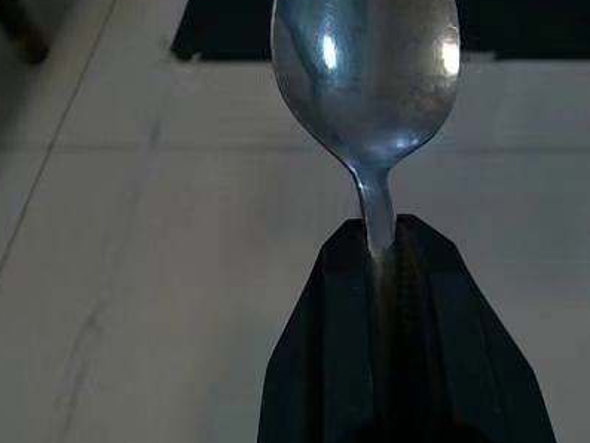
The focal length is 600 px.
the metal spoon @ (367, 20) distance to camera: 12cm
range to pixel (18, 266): 95cm
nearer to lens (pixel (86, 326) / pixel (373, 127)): pixel (373, 127)
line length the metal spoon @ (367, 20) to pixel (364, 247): 5cm
